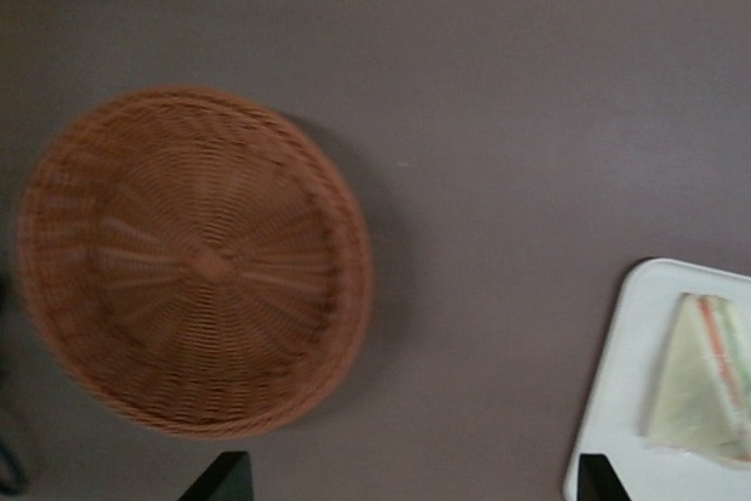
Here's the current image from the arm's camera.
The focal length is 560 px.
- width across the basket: 29.0 cm
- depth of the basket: 48.7 cm
